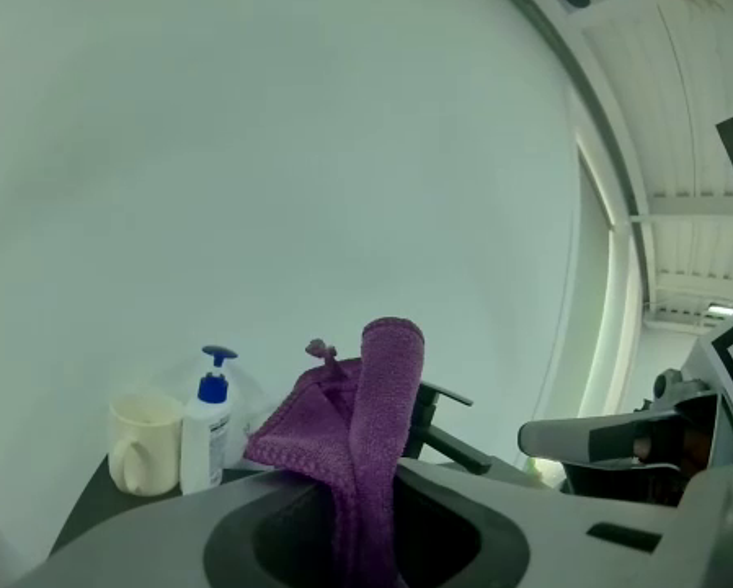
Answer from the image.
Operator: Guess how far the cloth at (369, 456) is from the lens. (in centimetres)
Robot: 7.4 cm
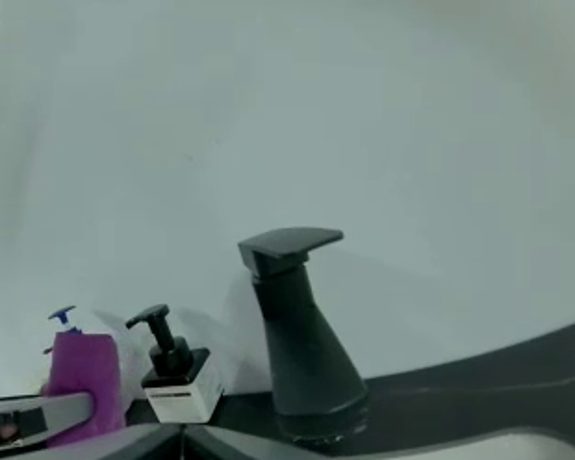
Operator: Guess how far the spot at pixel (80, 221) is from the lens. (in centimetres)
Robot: 29.3 cm
